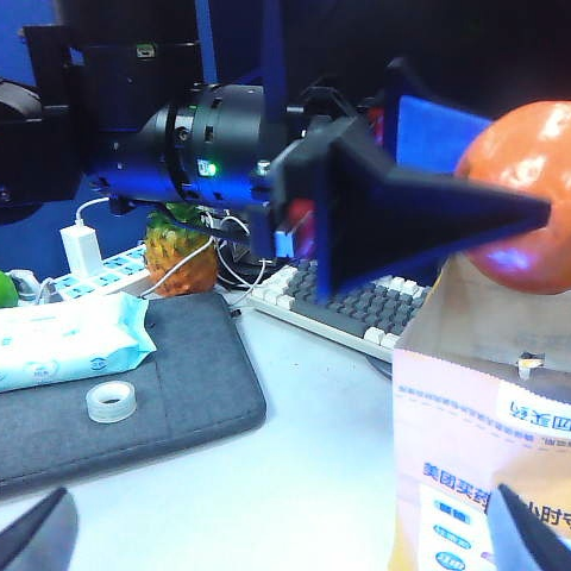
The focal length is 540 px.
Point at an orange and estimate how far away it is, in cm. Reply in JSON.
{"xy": [566, 154], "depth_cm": 20.4}
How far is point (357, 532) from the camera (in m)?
0.465
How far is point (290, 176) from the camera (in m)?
0.186
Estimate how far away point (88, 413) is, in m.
0.562
